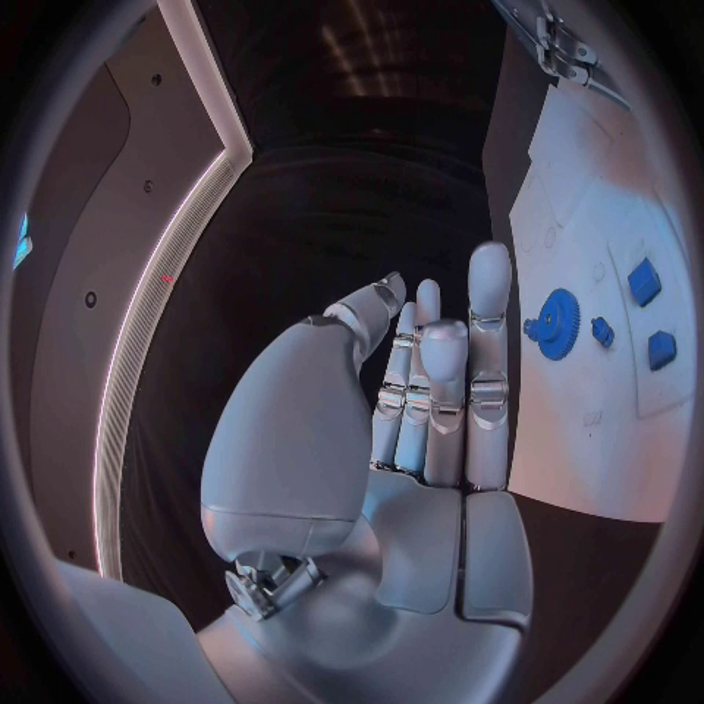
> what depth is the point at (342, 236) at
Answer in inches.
About 29.4 in
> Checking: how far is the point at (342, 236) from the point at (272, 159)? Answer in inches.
About 32.5 in
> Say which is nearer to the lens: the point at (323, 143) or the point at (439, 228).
The point at (439, 228)
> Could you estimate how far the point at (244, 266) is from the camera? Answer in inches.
About 32.5 in
